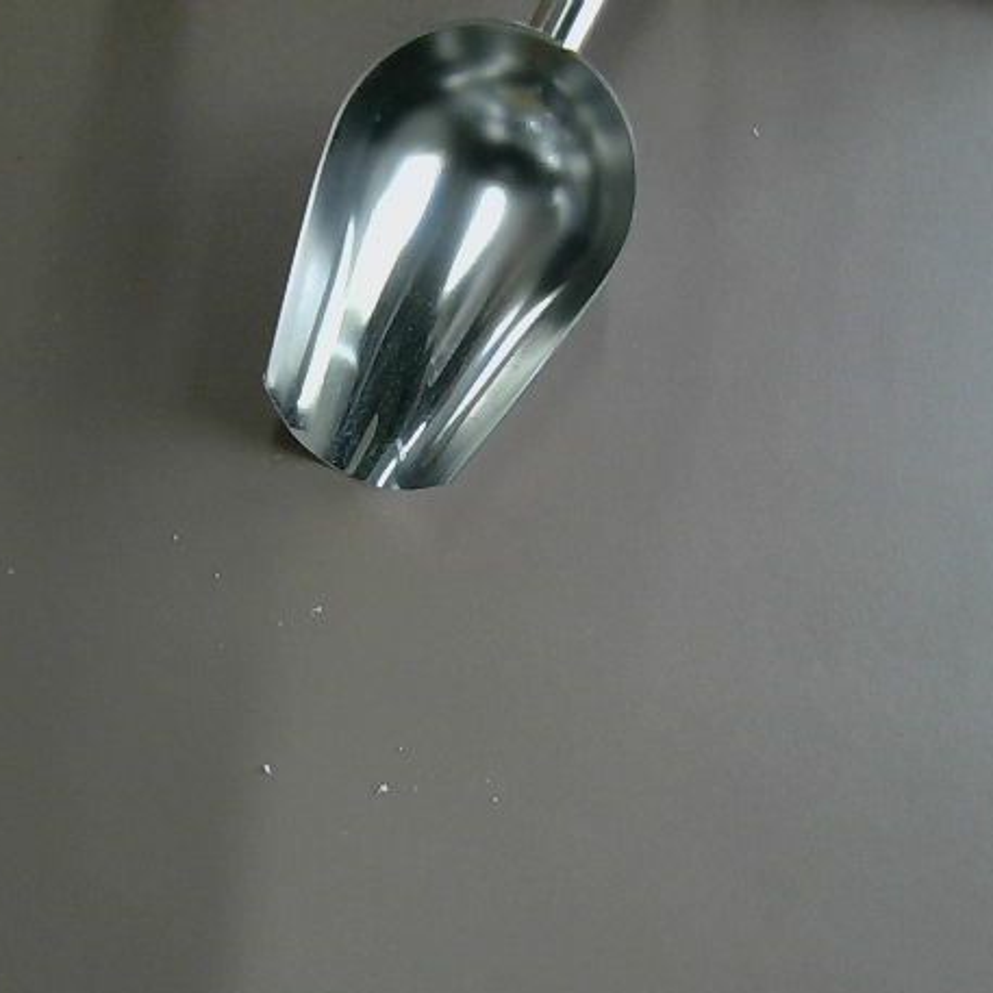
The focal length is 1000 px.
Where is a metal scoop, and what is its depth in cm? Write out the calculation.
Pixel: (474, 190)
Endpoints: (314, 184), (600, 280)
Apparent span = √((600 - 314)² + (280 - 184)²) = 302 px
Physical span ≈ 9.7 cm
Depth = focal length × physical span / apparent span = 1000 × 9.7 / 302 = 32.1 cm
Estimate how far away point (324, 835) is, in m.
0.341
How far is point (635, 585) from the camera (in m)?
0.353
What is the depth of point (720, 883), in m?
0.353
